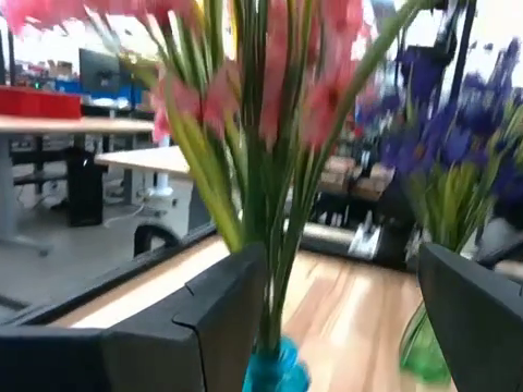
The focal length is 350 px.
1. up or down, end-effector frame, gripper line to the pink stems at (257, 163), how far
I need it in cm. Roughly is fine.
up by 2
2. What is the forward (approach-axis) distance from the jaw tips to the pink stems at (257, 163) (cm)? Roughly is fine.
5
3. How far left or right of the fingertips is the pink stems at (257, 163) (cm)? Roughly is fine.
left by 3
